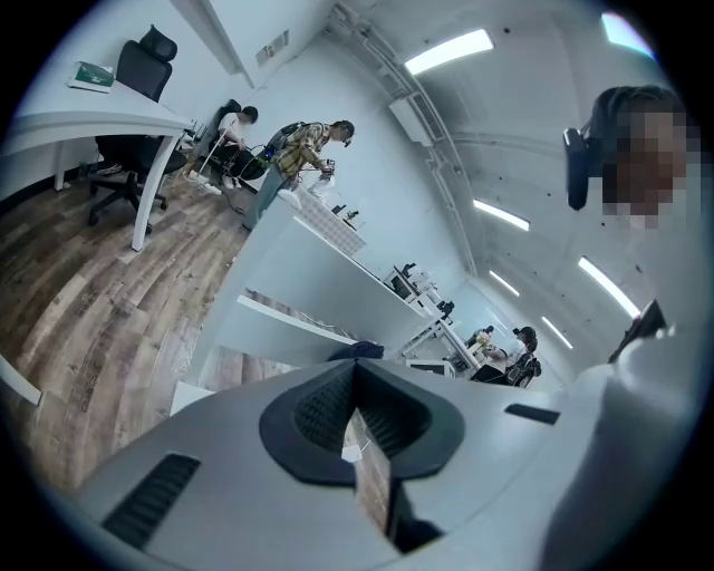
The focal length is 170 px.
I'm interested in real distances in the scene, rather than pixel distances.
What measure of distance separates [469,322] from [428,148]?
4.950m

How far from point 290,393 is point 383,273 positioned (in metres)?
4.584

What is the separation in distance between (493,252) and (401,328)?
6.269 metres

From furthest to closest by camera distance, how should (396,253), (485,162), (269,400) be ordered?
(396,253), (485,162), (269,400)

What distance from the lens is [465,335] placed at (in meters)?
4.594

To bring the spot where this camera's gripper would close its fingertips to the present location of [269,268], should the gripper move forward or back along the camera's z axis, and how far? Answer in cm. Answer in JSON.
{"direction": "forward", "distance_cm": 6.1}

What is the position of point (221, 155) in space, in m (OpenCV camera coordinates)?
(-1.815, -1.701, 1.600)

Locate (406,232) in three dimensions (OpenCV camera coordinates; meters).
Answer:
(1.300, -1.202, 4.036)

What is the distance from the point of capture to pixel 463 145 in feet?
7.975

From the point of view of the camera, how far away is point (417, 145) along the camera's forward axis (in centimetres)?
282.4

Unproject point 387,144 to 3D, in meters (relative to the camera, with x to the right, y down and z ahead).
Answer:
(0.630, -2.615, 2.682)

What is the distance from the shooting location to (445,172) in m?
3.051

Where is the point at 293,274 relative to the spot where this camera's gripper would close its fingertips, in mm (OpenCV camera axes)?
(-78, -59, 75)

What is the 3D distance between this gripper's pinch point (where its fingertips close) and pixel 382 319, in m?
0.176

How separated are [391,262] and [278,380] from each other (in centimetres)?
450.5

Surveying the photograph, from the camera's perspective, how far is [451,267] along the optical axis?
5527mm

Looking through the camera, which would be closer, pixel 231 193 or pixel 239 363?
pixel 239 363

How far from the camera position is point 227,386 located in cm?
57.5

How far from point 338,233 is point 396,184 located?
2391 mm

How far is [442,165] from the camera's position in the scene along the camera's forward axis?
269.7 centimetres

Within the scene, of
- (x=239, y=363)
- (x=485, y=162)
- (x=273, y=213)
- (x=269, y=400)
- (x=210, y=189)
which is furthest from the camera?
(x=485, y=162)

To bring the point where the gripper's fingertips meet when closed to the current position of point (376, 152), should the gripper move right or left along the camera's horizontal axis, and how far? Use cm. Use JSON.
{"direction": "right", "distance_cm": 40.4}

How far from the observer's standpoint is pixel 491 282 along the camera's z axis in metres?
4.776

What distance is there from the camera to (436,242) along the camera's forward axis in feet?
15.016

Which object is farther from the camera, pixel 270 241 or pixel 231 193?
pixel 231 193

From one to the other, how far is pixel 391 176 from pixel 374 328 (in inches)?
144.23

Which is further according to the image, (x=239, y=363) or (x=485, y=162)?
(x=485, y=162)
